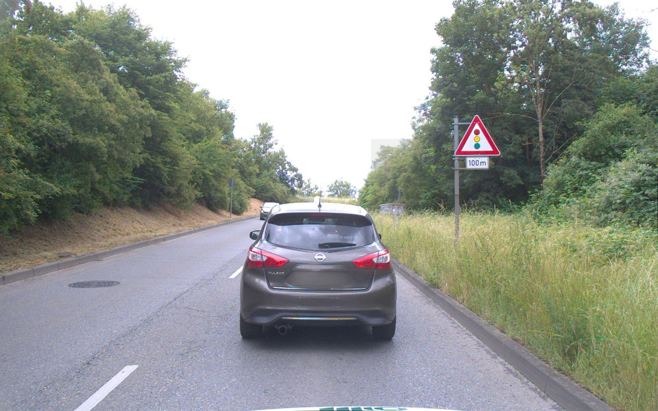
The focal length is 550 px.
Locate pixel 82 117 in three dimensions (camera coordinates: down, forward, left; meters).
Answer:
(-2.16, 14.87, 6.77)

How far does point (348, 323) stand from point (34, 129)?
1063 cm

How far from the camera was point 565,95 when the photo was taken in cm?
3033

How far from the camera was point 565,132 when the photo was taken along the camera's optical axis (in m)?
30.3

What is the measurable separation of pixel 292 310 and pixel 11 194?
8.96 m

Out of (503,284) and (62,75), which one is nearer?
(503,284)

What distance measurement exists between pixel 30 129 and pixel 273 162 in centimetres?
6555

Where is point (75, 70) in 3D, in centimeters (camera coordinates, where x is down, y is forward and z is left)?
(-402, 1775, 832)

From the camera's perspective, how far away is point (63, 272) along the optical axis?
11289 mm

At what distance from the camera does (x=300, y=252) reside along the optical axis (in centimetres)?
587

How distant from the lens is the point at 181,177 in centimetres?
2934

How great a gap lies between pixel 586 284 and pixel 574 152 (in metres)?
20.0

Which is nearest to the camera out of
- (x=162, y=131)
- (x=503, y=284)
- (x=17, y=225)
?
(x=503, y=284)

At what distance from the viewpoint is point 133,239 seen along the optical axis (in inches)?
697

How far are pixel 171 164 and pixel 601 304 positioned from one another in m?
25.0

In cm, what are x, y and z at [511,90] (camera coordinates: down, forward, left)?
(-582, 3038, -971)

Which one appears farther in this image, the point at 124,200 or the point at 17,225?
the point at 124,200

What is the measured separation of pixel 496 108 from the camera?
97.7 ft

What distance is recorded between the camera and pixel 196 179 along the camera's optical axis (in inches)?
1307

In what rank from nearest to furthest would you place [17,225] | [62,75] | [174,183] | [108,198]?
[17,225], [62,75], [108,198], [174,183]

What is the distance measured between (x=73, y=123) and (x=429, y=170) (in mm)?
24143

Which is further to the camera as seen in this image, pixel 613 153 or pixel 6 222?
pixel 613 153

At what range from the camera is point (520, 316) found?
600cm
